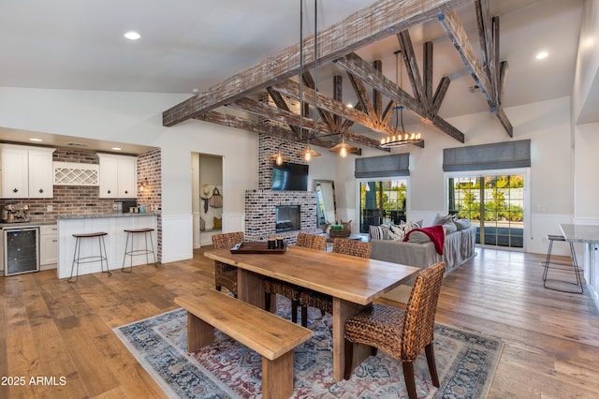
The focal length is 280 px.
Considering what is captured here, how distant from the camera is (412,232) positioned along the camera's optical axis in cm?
424

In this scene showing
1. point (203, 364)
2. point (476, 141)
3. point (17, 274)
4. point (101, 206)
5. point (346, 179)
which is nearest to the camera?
point (203, 364)

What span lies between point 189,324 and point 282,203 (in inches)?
201

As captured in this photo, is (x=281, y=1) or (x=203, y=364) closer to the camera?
(x=203, y=364)

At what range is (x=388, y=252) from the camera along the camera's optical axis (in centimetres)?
426

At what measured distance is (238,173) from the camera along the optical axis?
6930 mm

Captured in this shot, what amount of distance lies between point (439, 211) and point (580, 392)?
629 cm

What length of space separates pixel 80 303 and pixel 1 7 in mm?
3146

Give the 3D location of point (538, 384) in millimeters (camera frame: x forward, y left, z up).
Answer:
(2020, -1724, -1333)

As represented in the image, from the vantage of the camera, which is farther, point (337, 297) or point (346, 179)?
point (346, 179)

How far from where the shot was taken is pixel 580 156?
473cm

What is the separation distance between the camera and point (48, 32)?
279 centimetres

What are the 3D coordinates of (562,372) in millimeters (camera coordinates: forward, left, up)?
(2160, -2032, -1332)

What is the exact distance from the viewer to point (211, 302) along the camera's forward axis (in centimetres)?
237

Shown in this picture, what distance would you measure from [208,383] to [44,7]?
11.2 ft

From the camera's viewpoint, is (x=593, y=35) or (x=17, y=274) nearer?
(x=593, y=35)

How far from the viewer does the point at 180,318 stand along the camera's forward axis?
3.10 metres

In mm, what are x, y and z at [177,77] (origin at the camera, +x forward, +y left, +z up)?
(4586, 1999, 1999)

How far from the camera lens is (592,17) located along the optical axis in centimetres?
307

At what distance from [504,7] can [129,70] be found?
5388 mm

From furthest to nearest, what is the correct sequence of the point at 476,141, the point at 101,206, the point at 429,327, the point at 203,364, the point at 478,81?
the point at 476,141 → the point at 101,206 → the point at 478,81 → the point at 203,364 → the point at 429,327

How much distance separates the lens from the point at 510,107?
22.1ft

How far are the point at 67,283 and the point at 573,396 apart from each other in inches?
235
